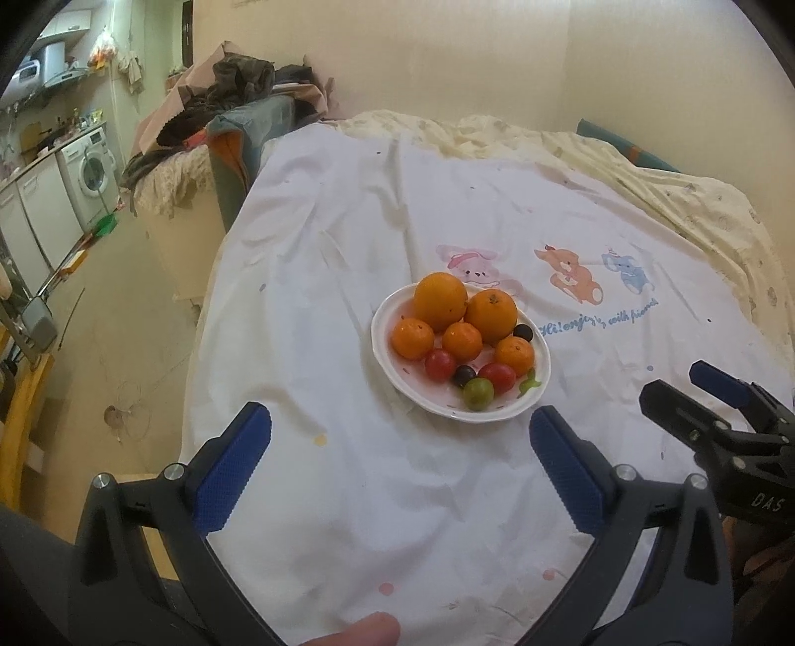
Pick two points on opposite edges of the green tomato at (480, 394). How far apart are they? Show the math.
Physical span ~ 3.1 cm
Edges: (461, 394), (494, 394)
Span in the image = 494 - 461 = 33 px
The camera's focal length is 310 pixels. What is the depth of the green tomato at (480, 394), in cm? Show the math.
Distance from the camera = focal length * physical span / span in the image = 310 * 3.1 / 33 = 29.1 cm
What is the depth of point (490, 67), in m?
1.21
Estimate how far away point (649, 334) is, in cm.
35.2
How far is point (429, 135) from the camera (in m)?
0.87
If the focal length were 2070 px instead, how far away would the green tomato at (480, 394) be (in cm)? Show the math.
Distance from the camera = focal length * physical span / span in the image = 2070 * 3.1 / 33 = 194.5 cm
